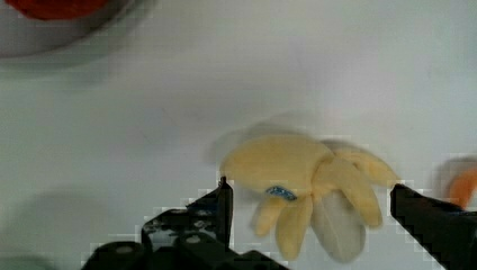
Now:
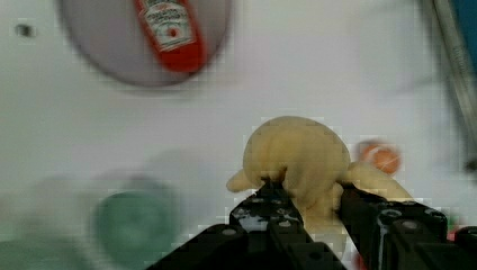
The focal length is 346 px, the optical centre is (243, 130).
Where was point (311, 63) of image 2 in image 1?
out of view
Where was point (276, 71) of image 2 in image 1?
out of view
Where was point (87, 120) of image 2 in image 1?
out of view
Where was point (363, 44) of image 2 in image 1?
out of view
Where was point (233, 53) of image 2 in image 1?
out of view
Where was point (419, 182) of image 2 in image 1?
out of view
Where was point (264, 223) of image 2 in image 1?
on the gripper
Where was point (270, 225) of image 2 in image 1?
on the gripper
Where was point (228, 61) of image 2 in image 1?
out of view
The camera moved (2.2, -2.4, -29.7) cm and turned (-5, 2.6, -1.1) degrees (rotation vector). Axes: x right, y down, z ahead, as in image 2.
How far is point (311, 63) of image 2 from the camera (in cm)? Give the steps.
Same point in image 1: out of view, so can't triangulate
Depth by eye ≈ 48.8 cm
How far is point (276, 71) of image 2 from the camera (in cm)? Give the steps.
Same point in image 1: out of view, so can't triangulate
Depth by eye ≈ 48.6 cm
